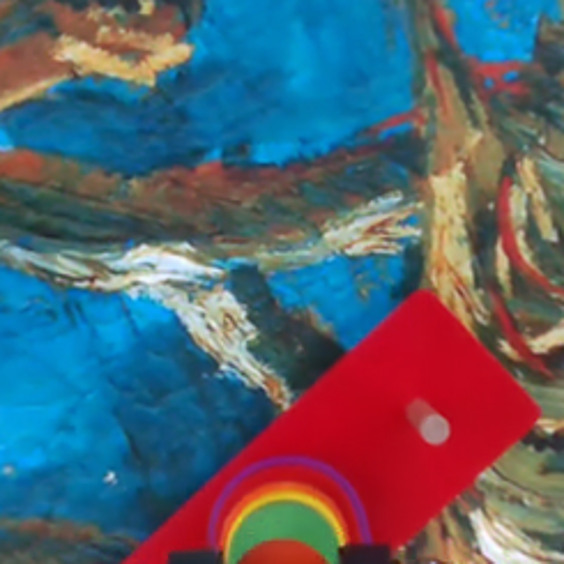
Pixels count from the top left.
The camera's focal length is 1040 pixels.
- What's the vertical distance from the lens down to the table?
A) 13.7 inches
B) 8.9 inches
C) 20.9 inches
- A)
